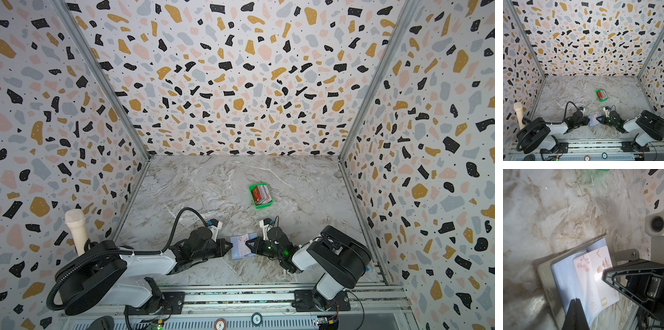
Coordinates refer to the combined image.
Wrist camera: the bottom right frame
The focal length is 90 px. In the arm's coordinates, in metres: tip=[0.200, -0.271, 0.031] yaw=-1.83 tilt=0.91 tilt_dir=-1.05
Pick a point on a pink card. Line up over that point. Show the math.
Pink card: pixel (593, 263)
Going straight down, the gripper lands at: (566, 302)
Gap right in the picture ~ 0.039 m
Gap up in the picture ~ 0.041 m
Picture right, in the arm's axes = (cos(yaw), sin(yaw)) = (cos(-1.83), sin(-1.83)) = (-0.256, -0.967)
Picture up, in the arm's axes = (-sin(yaw), cos(yaw)) = (0.967, -0.256)
Move = gap right * picture right + gap up * picture up = 0.039 * (-0.256, -0.967) + 0.041 * (0.967, -0.256) = (0.030, -0.048) m
New position = tip + move = (0.200, -0.271) + (0.030, -0.048) = (0.230, -0.319) m
Length of the move = sqrt(0.030**2 + (-0.048)**2) = 0.057 m
Lined up already (within 0.02 m)? 0.057 >= 0.02, so no
